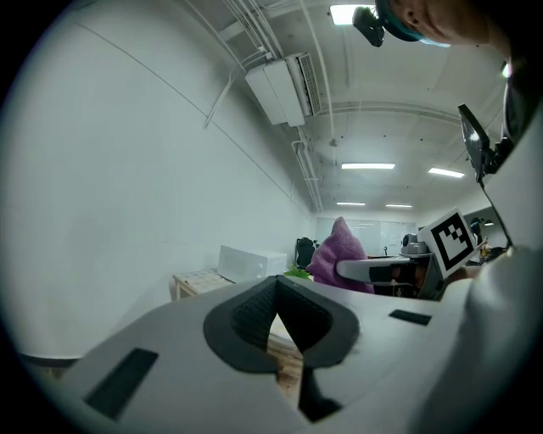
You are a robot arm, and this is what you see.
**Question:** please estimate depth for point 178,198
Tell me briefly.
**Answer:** I'd say 87 centimetres.

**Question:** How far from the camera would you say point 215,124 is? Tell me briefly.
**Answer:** I'd estimate 108 centimetres.

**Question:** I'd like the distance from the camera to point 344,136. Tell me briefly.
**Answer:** Looks like 259 centimetres.

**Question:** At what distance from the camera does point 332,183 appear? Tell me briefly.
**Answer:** 493 centimetres or so.

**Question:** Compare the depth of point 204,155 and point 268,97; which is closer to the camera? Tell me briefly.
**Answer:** That would be point 204,155.

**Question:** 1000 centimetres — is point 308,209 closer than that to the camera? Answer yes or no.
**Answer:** Yes

